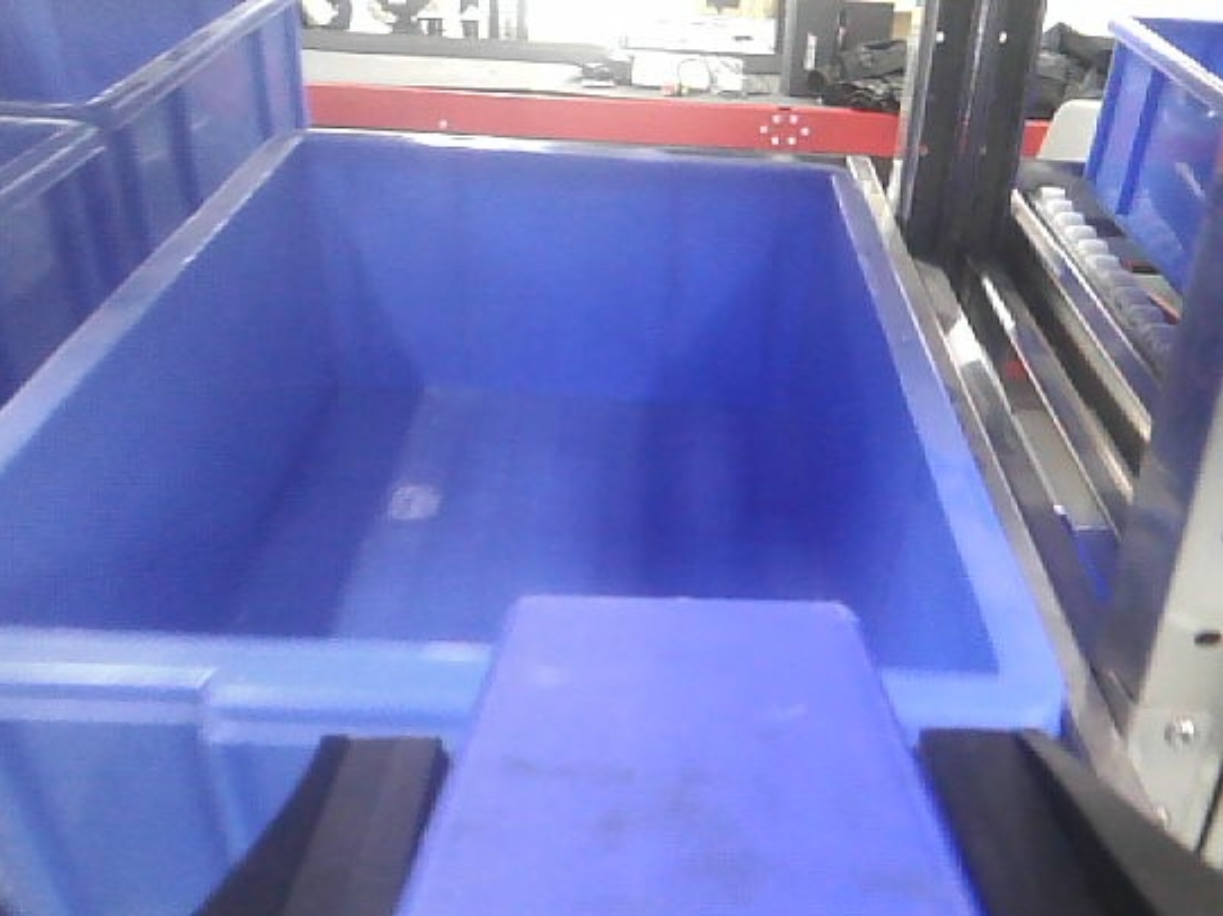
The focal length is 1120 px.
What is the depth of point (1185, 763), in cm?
52.1
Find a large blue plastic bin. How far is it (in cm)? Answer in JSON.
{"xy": [188, 84], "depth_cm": 90.5}
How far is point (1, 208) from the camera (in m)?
0.627
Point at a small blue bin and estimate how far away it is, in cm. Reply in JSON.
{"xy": [41, 260], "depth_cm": 68.4}
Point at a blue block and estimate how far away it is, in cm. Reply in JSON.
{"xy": [689, 874], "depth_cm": 7.7}
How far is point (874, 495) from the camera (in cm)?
62.8
